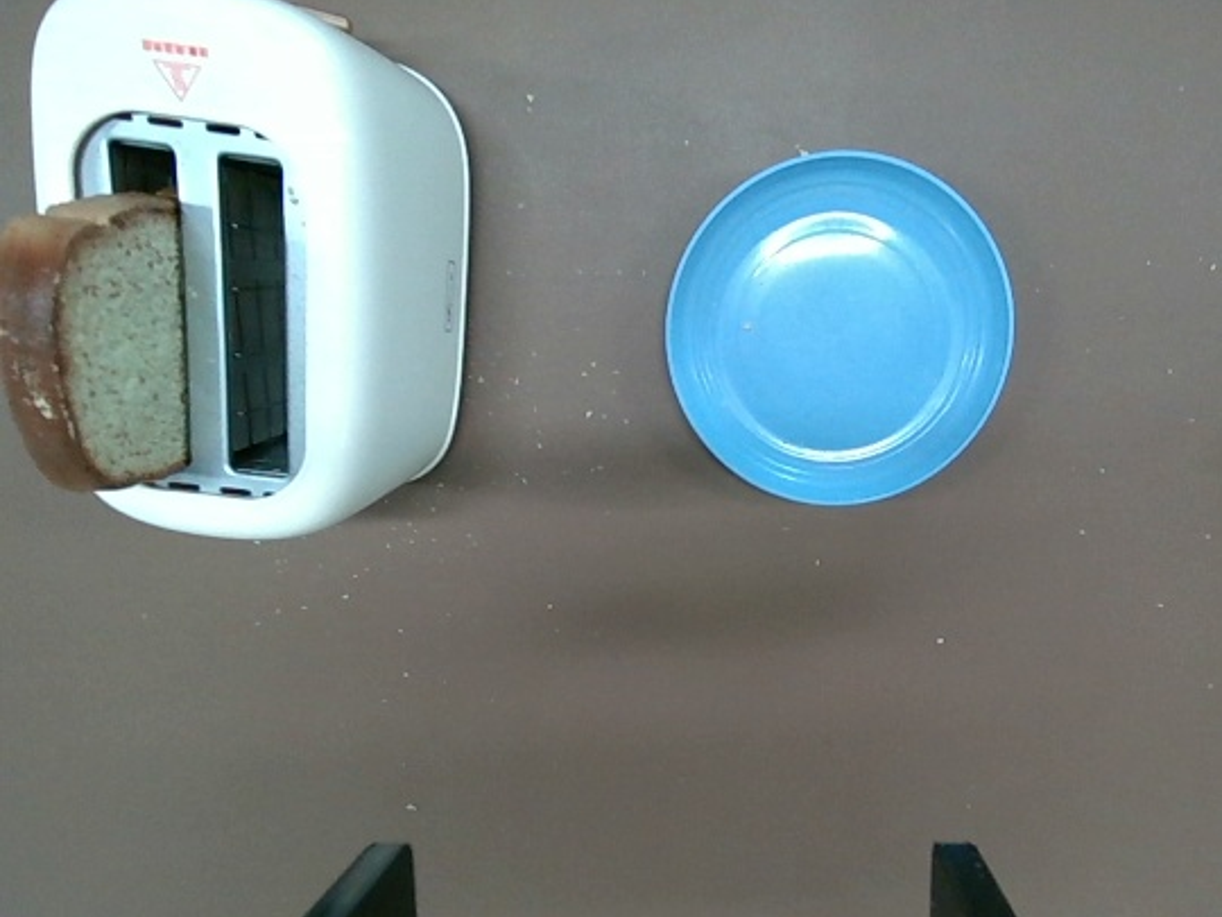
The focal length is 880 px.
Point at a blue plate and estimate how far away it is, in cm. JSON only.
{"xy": [842, 315], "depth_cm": 51.3}
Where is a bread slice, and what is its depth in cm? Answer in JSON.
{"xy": [93, 315], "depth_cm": 30.5}
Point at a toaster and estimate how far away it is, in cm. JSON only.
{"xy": [308, 157], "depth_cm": 34.2}
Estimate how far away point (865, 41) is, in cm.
47.8
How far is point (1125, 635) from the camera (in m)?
0.583
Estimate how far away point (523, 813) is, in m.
0.609
